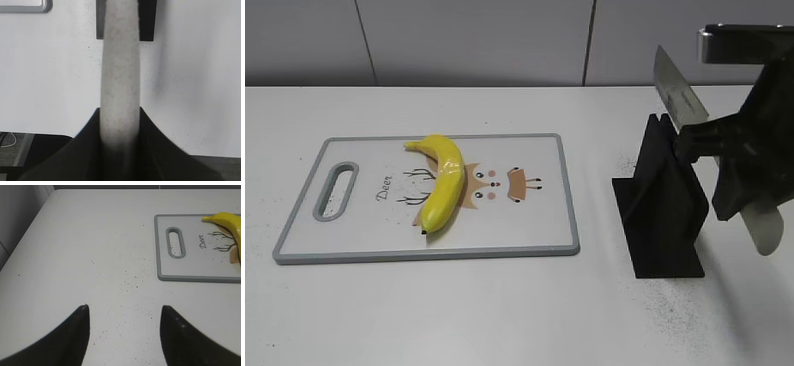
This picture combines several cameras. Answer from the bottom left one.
my fingertips and the board at (195, 265): how far apart? Answer in inches. Digits only.
Answer:
12.9
